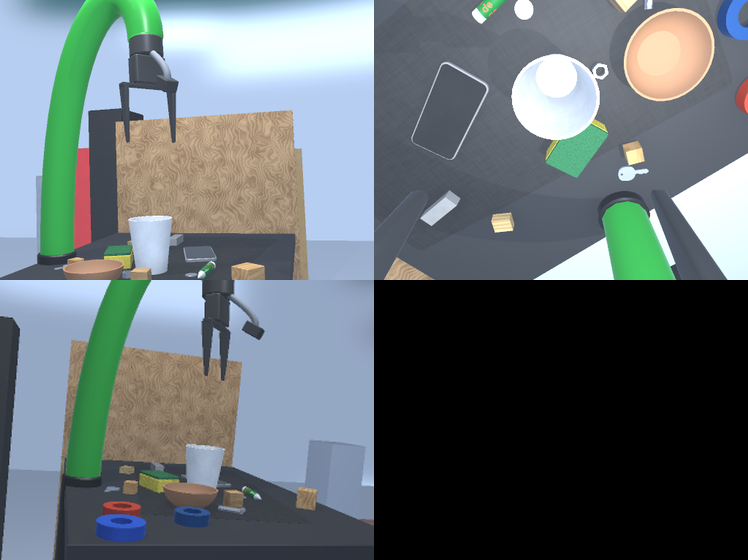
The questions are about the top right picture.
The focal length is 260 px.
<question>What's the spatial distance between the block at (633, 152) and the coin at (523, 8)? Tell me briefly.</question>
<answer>That's roughly 9.7 inches.</answer>
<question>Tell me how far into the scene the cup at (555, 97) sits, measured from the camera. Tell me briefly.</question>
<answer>14.2 inches.</answer>
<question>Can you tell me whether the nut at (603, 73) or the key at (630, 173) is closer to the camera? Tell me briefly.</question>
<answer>Pretty sure it's the nut.</answer>
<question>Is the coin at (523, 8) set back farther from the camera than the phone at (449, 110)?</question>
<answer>No</answer>
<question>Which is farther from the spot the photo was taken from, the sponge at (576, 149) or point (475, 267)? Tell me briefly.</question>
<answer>It would be point (475, 267).</answer>
